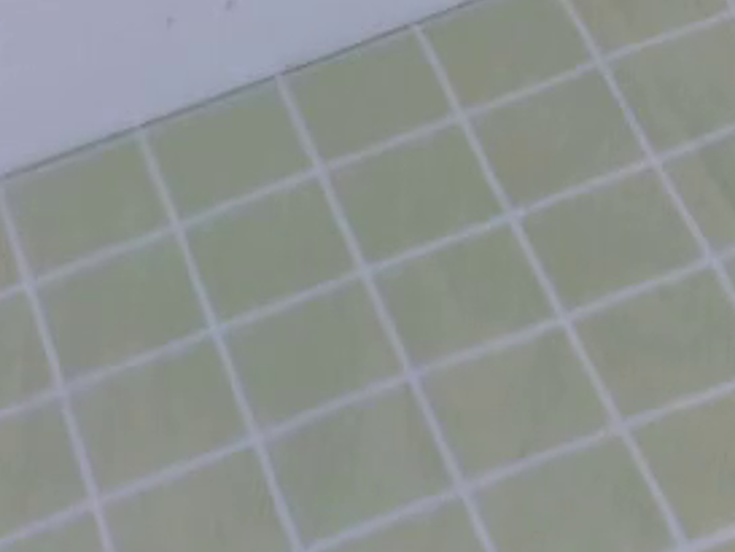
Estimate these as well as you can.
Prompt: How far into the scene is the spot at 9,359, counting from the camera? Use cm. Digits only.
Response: 56.1

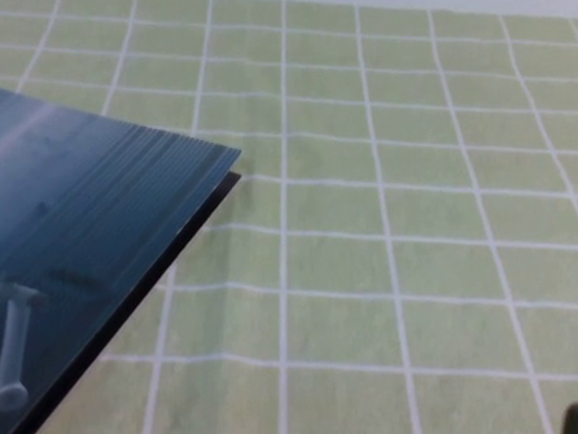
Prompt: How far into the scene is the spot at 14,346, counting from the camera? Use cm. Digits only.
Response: 30.7

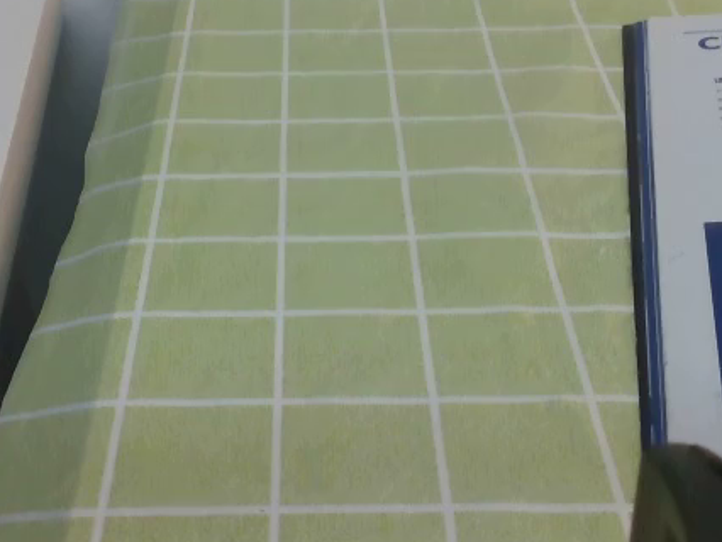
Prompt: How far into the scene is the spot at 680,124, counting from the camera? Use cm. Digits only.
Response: 43.7

